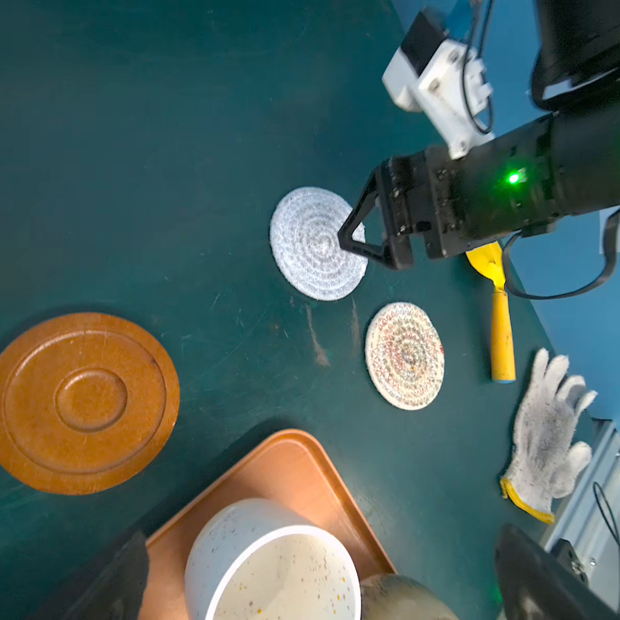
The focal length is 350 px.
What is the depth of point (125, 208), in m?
0.260
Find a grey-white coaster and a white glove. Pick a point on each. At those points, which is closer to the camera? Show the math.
Grey-white coaster: at (322, 269), depth ~ 32.7 cm
White glove: at (546, 466), depth ~ 43.5 cm
Compare the depths: 32.7 < 43.5
Answer: grey-white coaster
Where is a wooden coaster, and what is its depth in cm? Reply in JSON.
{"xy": [81, 390], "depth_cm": 22.8}
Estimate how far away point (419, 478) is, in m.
0.354
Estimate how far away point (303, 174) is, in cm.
34.0
